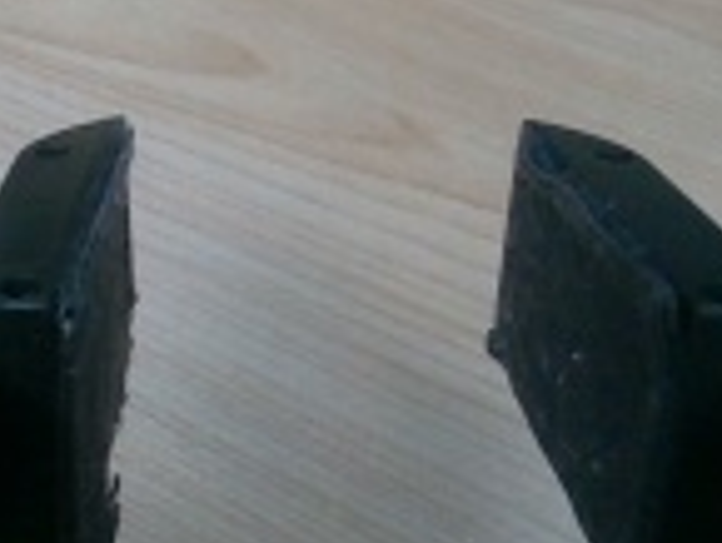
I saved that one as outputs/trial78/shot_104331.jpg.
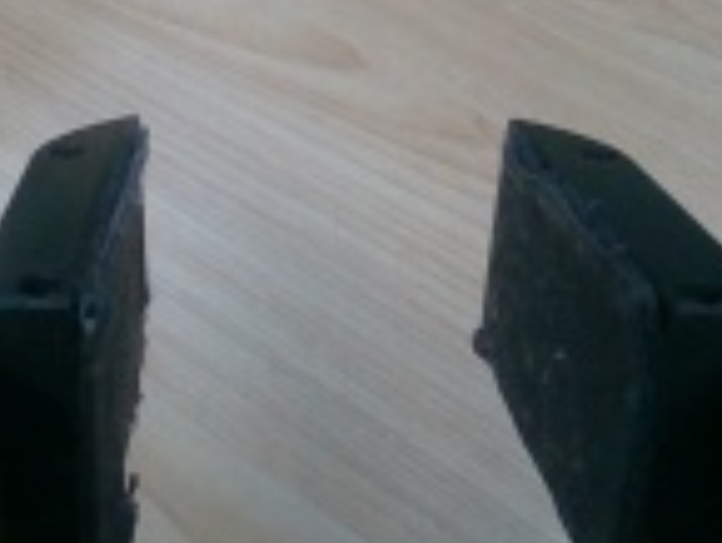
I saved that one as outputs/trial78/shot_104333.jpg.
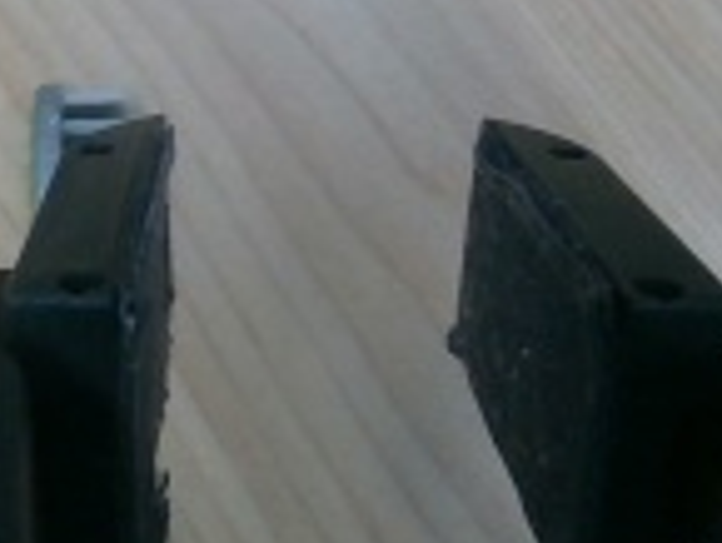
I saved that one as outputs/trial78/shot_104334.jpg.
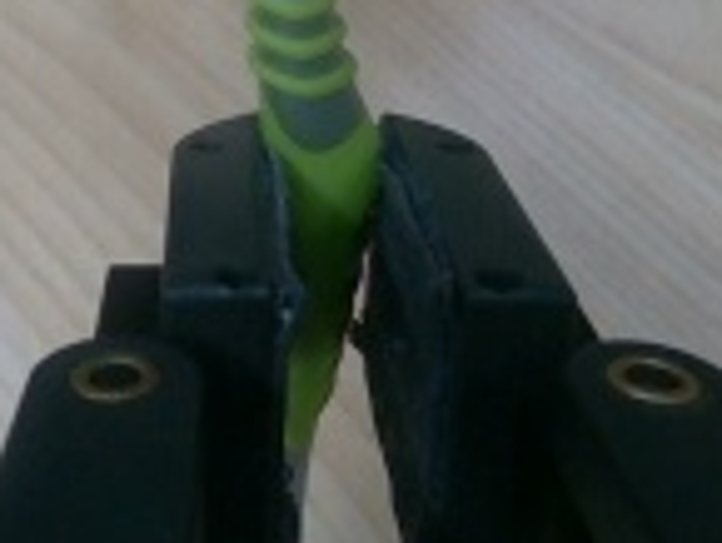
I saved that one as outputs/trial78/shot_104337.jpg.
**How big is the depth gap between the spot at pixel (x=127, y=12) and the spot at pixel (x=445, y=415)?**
Approximately 0.15 m

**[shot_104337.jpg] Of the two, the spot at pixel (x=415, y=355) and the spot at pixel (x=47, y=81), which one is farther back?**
The spot at pixel (x=47, y=81)

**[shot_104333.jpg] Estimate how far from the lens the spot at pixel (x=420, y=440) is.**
Approximately 0.21 m

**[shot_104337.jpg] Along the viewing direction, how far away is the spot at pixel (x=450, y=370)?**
Approximately 0.08 m

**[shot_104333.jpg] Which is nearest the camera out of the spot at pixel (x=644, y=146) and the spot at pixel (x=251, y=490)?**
The spot at pixel (x=251, y=490)

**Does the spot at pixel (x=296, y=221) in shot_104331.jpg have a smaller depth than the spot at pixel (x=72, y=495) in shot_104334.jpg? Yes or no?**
No

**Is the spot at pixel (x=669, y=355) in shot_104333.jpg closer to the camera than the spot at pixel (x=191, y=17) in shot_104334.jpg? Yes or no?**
Yes

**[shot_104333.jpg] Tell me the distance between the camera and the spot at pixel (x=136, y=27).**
Approximately 0.25 m

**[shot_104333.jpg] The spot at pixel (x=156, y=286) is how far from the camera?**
Approximately 0.22 m

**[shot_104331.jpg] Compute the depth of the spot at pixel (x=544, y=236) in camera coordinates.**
Approximately 0.10 m

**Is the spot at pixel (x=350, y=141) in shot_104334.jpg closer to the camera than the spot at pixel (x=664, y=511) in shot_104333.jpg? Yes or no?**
No

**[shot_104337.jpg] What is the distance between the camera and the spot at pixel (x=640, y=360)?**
Approximately 0.08 m

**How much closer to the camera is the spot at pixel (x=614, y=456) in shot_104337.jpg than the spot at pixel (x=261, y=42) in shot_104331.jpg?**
0.15 m

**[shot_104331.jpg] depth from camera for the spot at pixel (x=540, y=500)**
Approximately 0.18 m

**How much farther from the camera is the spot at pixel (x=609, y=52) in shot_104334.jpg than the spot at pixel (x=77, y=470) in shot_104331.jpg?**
0.13 m

